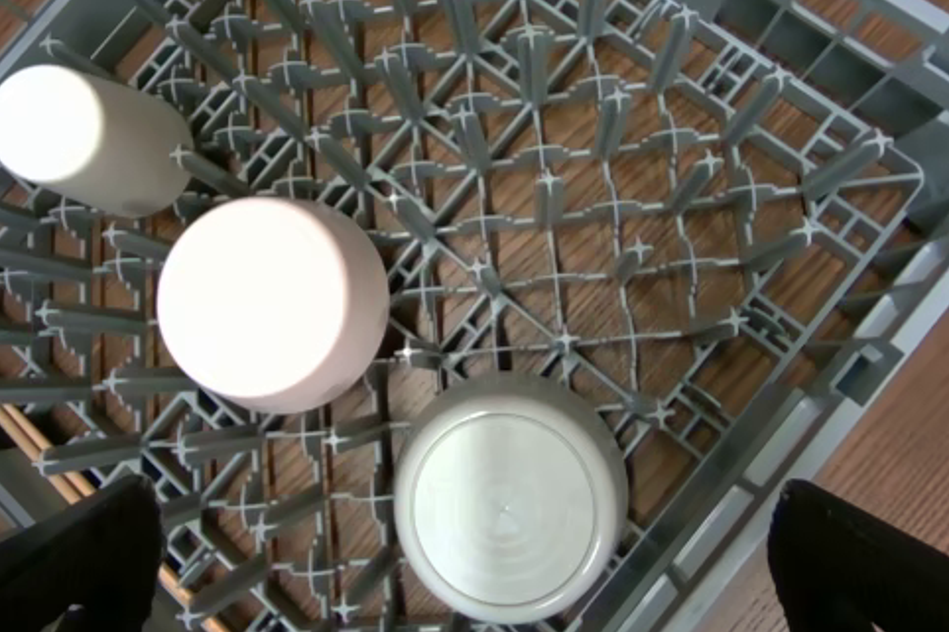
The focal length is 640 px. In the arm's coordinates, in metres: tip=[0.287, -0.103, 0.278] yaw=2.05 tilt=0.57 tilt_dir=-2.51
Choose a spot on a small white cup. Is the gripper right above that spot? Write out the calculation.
Small white cup: pixel (85, 134)
Spot straight below the gripper: (506, 415)
Offset right in the picture: about -0.200 m
Offset up in the picture: about 0.130 m
Picture right, in the arm's axes = (cos(yaw), sin(yaw)) = (cos(2.05), sin(2.05)) = (-0.461, 0.887)
Picture up, in the arm's axes = (-sin(yaw), cos(yaw)) = (-0.887, -0.461)
Move = offset right * picture right + offset up * picture up = -0.200 * (-0.461, 0.887) + 0.130 * (-0.887, -0.461) = (-0.023, -0.237) m
New position = tip + move = (0.287, -0.103) + (-0.023, -0.237) = (0.264, -0.340) m
Length of the move = sqrt((-0.023)^2 + (-0.237)^2) = 0.238 m
Lined up (within 0.02 m)? 0.238 >= 0.02, so no
